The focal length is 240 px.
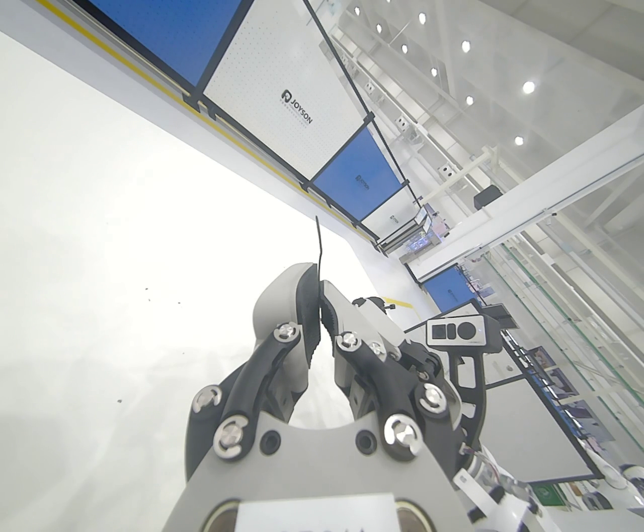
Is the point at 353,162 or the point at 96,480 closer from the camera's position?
the point at 96,480

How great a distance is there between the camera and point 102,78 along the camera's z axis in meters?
1.18

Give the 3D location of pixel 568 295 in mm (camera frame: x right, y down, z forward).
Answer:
(4057, 221, 3561)

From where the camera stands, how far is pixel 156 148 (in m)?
0.31

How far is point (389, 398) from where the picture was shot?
0.07 meters

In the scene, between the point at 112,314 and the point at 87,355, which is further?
the point at 112,314

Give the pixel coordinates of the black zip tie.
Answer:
[319, 242]

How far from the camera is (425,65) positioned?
409.1cm

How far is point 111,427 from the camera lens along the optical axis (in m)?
0.14

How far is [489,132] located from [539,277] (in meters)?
2.62

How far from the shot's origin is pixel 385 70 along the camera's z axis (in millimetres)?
4544

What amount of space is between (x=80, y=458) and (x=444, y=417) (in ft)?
0.63

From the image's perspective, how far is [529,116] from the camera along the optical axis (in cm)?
310.8

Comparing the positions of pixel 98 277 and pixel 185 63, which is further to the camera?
pixel 185 63

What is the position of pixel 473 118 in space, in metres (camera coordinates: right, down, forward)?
(2.738, -2.885, 3.939)

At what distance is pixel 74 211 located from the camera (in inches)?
7.48

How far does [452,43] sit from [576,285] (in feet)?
14.17

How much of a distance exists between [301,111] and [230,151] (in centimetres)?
74.0
